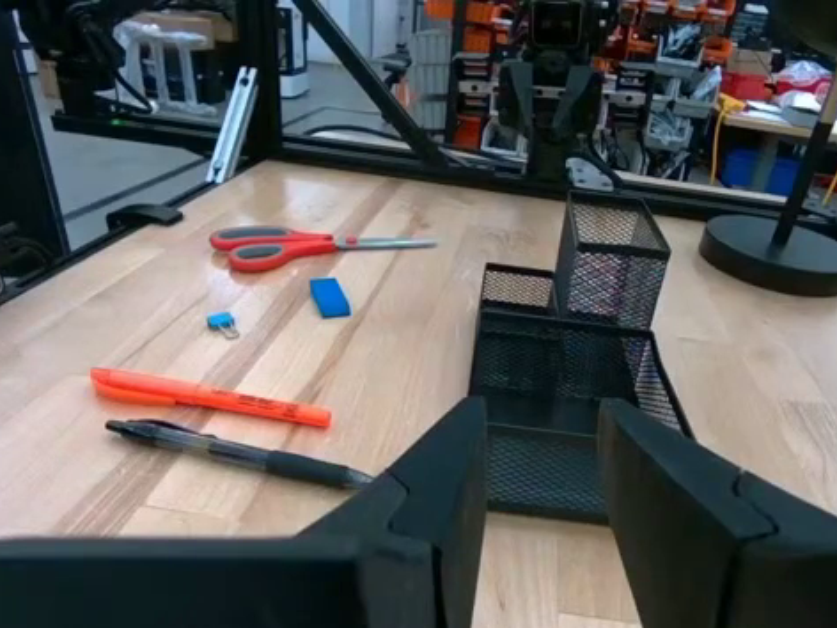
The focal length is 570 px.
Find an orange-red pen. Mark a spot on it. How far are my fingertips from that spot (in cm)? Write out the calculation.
Where the fingertips would meet: pixel (538, 417), depth ~ 10.9 cm
Orange-red pen: pixel (128, 387), depth ~ 30.9 cm
Forward = object depth - fingertip depth = 30.9 - 10.9 = 20.0 cm
Right of the fingertips ~ -20.4 cm
Down from the fingertips ~ 1.8 cm
Straight-line distance = sqrt(forward**2 + right**2 + down**2) = sqrt(20.0**2 + (-20.4)**2 + 1.8**2) = 28.6 cm
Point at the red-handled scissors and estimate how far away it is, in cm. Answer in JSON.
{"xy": [261, 247], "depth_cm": 47.5}
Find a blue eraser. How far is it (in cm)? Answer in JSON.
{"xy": [328, 295], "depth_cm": 42.0}
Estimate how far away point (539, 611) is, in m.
0.23
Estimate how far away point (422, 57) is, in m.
2.58
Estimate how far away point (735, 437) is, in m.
0.34
